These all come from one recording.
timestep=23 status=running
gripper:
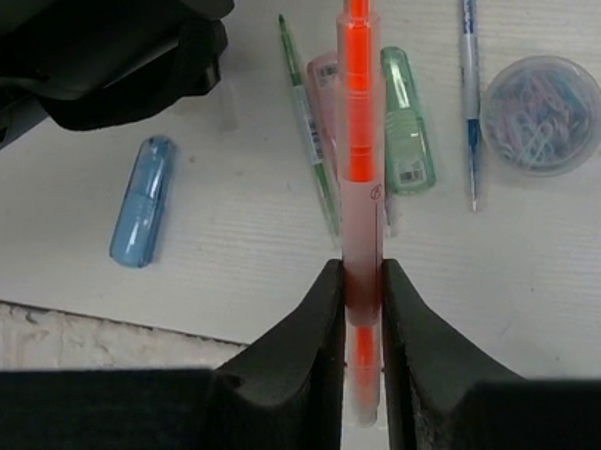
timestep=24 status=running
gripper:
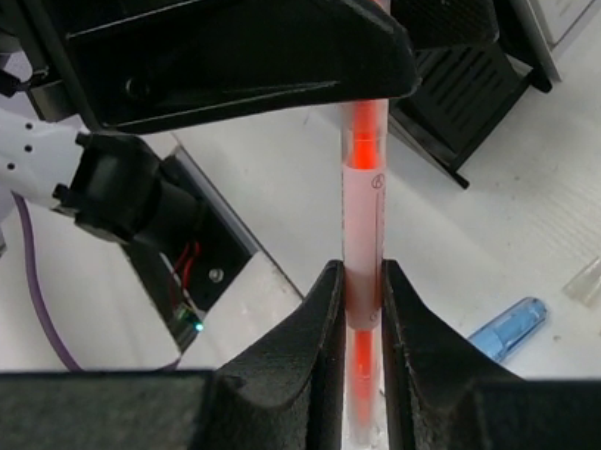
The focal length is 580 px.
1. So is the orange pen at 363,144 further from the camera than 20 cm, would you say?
no
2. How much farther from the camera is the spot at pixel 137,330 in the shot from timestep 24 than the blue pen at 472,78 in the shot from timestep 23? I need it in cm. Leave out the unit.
29.9
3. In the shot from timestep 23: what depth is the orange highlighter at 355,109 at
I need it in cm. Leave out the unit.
11.3
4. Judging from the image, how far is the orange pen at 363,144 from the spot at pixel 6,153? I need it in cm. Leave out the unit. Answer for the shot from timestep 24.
42.1
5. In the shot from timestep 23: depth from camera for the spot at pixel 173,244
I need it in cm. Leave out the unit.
39.2
